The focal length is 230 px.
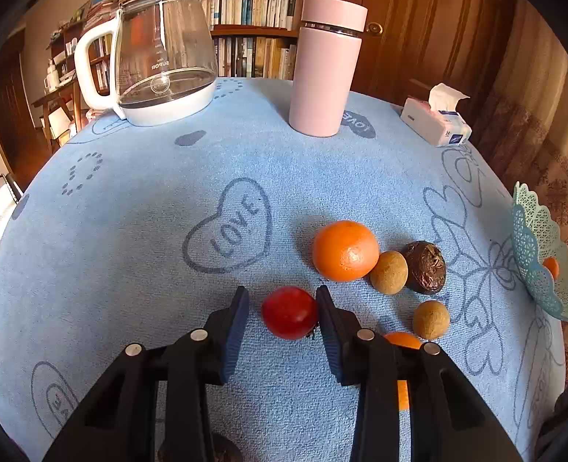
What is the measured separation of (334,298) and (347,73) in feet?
0.70

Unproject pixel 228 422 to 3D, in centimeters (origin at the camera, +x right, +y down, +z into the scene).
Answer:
(-2.9, 9.9, 8.2)

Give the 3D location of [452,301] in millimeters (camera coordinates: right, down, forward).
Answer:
(134, 55, 136)

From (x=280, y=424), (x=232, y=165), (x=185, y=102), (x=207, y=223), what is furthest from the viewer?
(x=185, y=102)

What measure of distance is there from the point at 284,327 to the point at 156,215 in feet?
0.40

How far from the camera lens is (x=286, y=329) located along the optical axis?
10.4 cm

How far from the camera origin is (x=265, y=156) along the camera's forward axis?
0.20 metres

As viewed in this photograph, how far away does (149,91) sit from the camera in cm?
19.4

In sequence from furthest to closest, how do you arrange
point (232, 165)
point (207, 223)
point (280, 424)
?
1. point (232, 165)
2. point (207, 223)
3. point (280, 424)

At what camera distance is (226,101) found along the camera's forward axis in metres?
0.28

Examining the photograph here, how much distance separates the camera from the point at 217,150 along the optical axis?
200 mm

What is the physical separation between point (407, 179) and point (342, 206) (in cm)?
9.9

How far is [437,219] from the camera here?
0.18 metres

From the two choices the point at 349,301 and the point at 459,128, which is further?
the point at 459,128

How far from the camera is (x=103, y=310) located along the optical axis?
10.3 centimetres

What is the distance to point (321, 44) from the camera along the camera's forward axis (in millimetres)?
158

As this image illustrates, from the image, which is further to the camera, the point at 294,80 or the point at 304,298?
the point at 294,80

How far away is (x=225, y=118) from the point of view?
0.799 ft

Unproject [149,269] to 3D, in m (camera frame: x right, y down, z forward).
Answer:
(-0.087, 0.025, 0.126)

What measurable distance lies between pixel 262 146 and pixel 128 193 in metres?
0.13

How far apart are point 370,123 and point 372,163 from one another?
11.3 centimetres

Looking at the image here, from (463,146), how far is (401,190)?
0.981 feet
